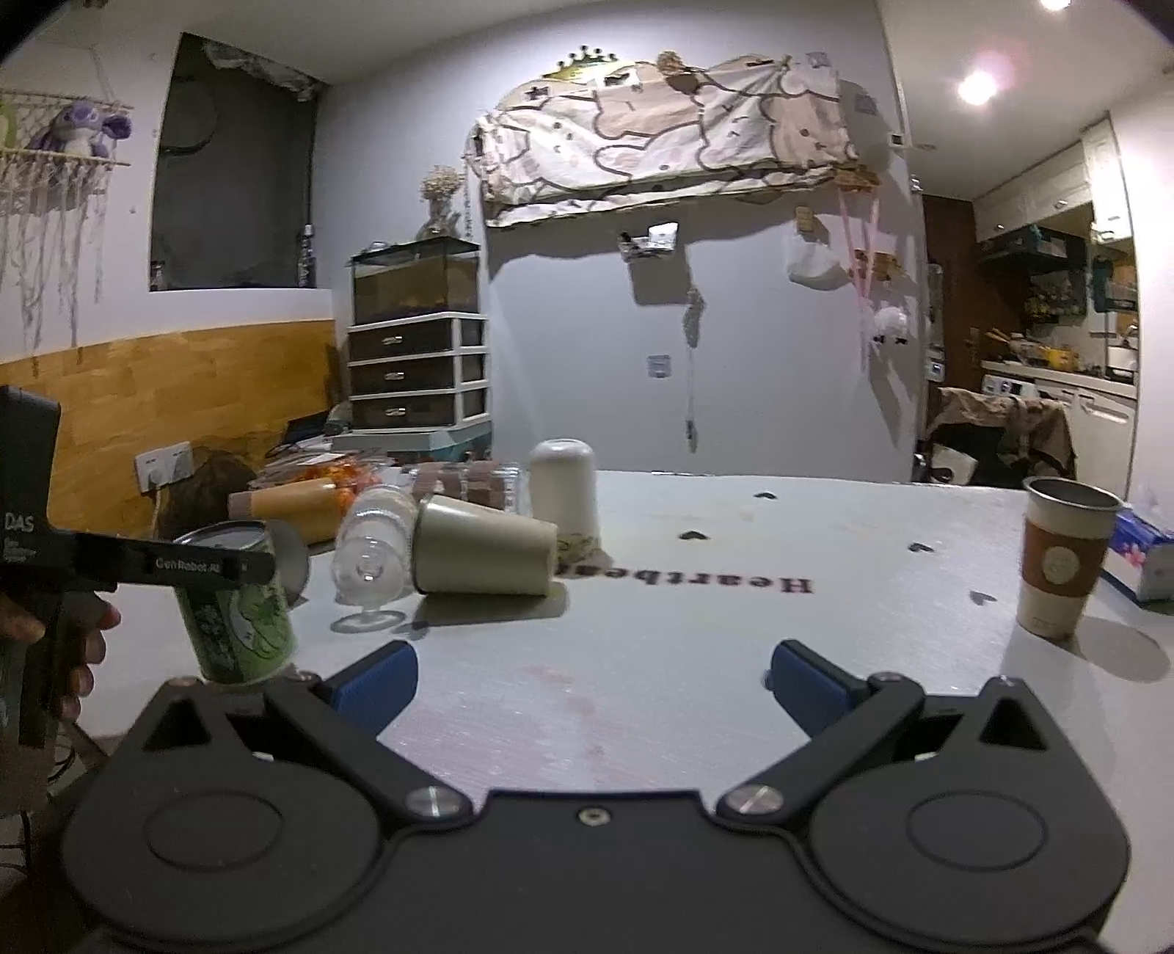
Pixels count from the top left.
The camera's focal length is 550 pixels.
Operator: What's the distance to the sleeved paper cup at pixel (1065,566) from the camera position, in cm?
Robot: 26.6 cm
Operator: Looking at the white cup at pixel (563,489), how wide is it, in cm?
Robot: 6.3 cm
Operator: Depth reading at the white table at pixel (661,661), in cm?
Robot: 32.6 cm
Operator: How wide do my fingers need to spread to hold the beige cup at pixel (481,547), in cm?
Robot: 6.5 cm
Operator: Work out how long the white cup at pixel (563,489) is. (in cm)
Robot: 11.2 cm
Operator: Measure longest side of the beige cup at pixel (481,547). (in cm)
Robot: 10.7 cm
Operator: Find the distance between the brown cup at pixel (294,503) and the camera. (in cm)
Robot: 50.6 cm
